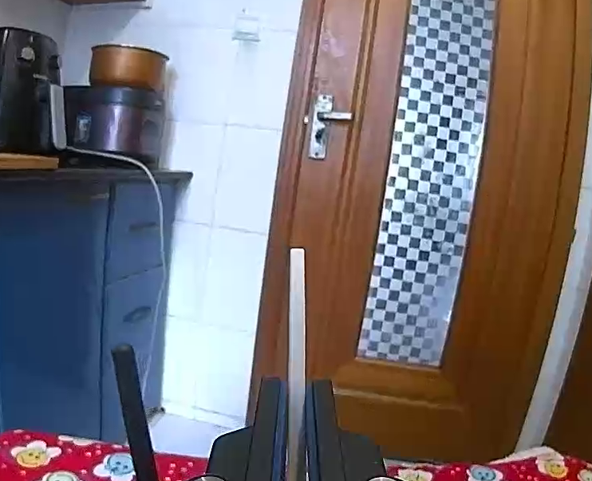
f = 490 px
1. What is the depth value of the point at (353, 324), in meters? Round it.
1.38 m
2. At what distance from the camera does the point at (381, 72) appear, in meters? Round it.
1.29 m
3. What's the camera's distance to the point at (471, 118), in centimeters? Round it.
128 cm
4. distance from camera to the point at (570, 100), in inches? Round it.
48 in
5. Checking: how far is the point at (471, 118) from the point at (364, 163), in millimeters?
329 mm
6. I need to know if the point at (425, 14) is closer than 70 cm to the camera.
no
